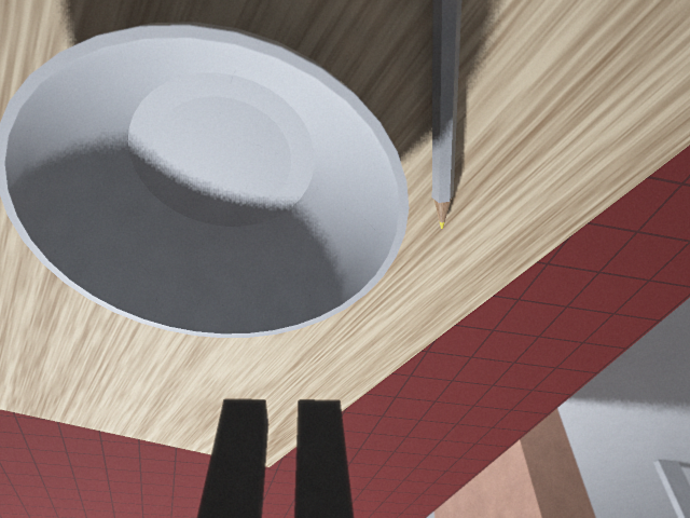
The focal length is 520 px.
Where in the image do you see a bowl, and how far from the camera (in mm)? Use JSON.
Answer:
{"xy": [202, 180], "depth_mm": 200}

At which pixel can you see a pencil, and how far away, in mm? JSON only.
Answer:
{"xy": [444, 99], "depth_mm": 176}

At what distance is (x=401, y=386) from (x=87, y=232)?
21.5 centimetres

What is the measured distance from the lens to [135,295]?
204mm

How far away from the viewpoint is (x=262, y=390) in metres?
0.33

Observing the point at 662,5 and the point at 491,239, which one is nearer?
the point at 662,5

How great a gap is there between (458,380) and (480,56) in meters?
0.21

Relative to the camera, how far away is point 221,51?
153mm

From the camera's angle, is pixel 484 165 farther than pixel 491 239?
No

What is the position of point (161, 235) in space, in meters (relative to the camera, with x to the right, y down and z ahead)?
(-0.076, -0.010, 0.210)

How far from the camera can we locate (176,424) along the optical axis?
0.36 m

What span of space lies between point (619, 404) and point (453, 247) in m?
2.26

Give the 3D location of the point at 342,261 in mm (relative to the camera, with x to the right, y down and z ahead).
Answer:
(-1, 1, 204)

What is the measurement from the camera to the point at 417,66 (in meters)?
0.17

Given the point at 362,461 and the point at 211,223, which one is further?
the point at 362,461

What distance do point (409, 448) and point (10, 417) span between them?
289 mm

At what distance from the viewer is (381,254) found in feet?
0.61

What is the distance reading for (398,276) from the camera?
0.830ft

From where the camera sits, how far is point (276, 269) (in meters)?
0.22
